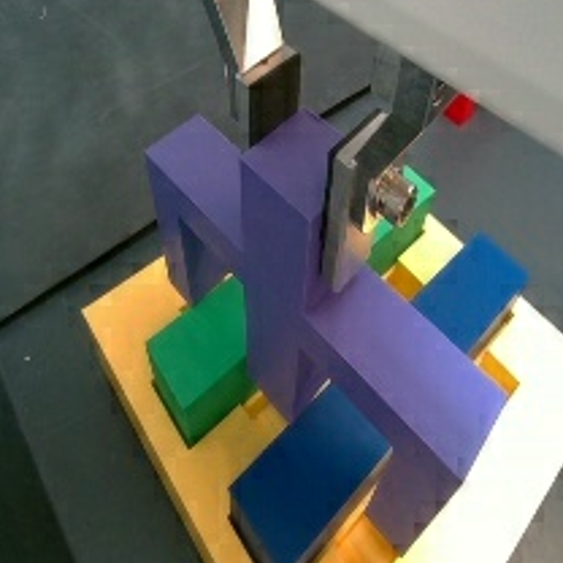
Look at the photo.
Q: Which has the lower depth value, pixel x=345, y=336 or pixel x=223, y=323? Answer in JSON.
A: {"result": "pixel x=345, y=336"}
Q: what depth is pixel x=556, y=493 at
Answer in cm. No need to be exact. Answer in JSON.
A: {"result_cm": 27}
Q: Pixel x=212, y=236 and pixel x=345, y=336: distance, in cm? No need to be exact. Answer in JSON.
A: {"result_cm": 6}
Q: Of pixel x=212, y=236 and pixel x=323, y=304, which sits deeper in the scene? Answer in JSON.
A: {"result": "pixel x=212, y=236"}
Q: Please report the distance between the lens and pixel x=521, y=553. Answer in cm. No need to be exact. Answer in JSON.
A: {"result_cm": 25}
Q: depth from camera for pixel x=223, y=69
Answer in cm. No need to be exact. Answer in JSON.
A: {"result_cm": 40}
